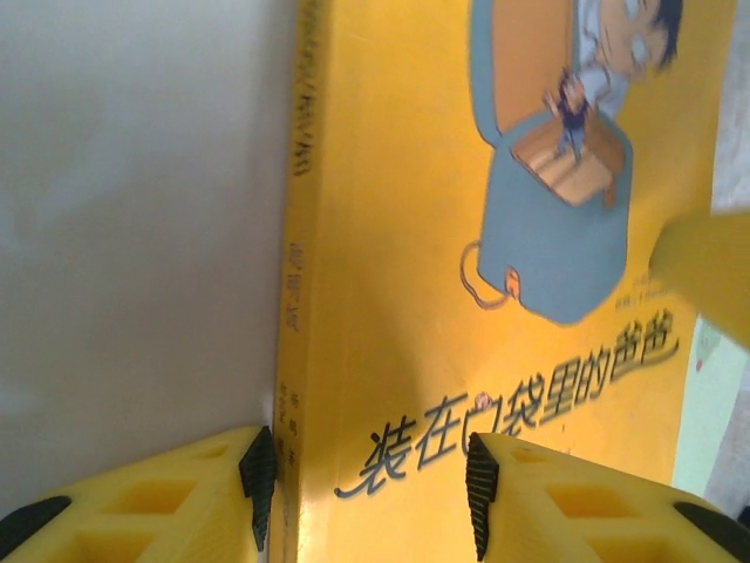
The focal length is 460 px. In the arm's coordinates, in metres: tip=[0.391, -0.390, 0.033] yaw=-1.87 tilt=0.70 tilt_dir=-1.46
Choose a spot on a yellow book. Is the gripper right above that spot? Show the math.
Yellow book: pixel (496, 155)
Spot straight below the gripper: (371, 453)
Gap right in the image ≈ 0.031 m
Gap up in the image ≈ 0.060 m
Image right, in the arm's axes = (cos(yaw), sin(yaw)) = (cos(-1.87), sin(-1.87)) = (-0.295, -0.956)
Image up, in the arm's axes = (-sin(yaw), cos(yaw)) = (0.956, -0.295)
Move = gap right × image right + gap up × image up = 0.031 × (-0.295, -0.956) + 0.060 × (0.956, -0.295) = (0.048, -0.047) m
Target = tip + move = (0.391, -0.390) + (0.048, -0.047) = (0.439, -0.437) m
Distance to move = √(0.048² + (-0.047)²) = 0.067 m
Lined up (within 0.02 m)? 0.067 ≥ 0.02, so no
